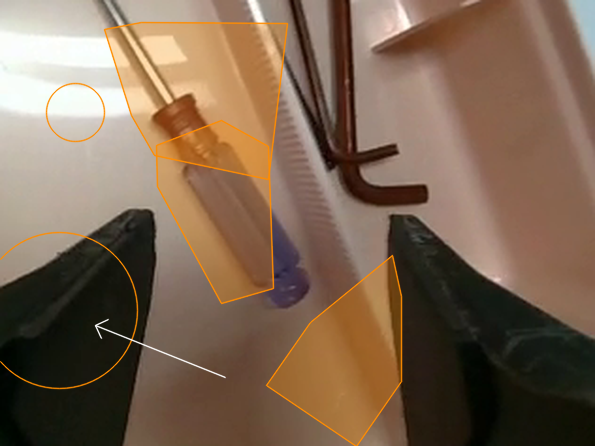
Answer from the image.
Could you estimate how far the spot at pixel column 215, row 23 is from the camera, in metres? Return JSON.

{"estimate_m": 0.233}

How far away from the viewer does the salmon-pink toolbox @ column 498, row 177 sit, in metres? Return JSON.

{"estimate_m": 0.381}

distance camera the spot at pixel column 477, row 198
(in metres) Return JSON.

{"estimate_m": 0.397}

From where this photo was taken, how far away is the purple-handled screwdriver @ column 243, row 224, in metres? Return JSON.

{"estimate_m": 0.232}

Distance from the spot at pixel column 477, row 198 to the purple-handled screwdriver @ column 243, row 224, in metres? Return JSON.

{"estimate_m": 0.201}

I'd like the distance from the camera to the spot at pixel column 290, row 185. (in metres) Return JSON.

{"estimate_m": 0.232}

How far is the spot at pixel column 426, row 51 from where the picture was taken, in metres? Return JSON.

{"estimate_m": 0.386}

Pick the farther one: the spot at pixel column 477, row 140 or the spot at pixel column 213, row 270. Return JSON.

{"estimate": "spot at pixel column 477, row 140"}

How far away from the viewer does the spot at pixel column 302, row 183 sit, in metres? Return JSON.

{"estimate_m": 0.223}

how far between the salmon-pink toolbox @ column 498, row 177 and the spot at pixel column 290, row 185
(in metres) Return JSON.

{"estimate_m": 0.183}

